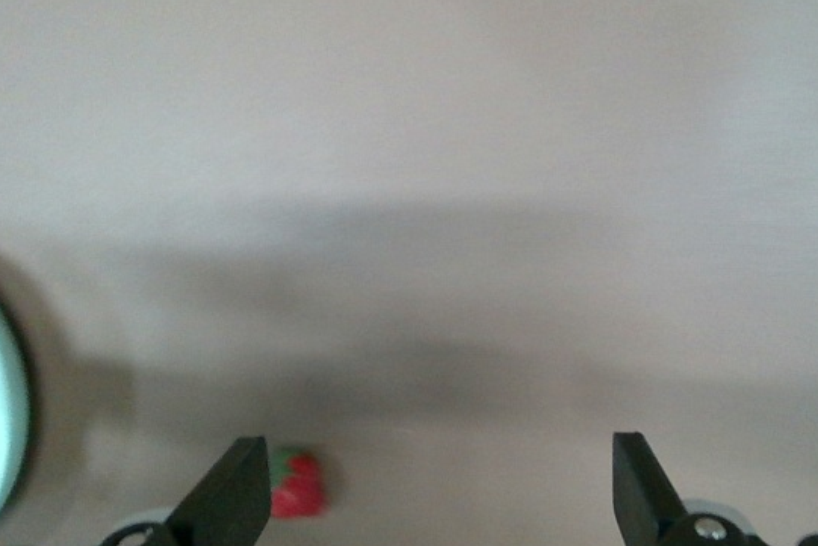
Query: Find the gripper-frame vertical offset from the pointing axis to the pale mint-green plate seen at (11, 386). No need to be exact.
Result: The up/down move of the end effector in its own frame that lines it up with the pale mint-green plate seen at (11, 386) is 4 cm down.
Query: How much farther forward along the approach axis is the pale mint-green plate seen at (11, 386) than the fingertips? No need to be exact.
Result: Depth-wise, along the approach, the pale mint-green plate seen at (11, 386) lies in front of the fingers by 15 cm.
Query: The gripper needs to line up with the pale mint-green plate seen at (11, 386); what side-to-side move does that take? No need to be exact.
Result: The lateral shift required before the jaws line up with the pale mint-green plate seen at (11, 386) is 24 cm left.
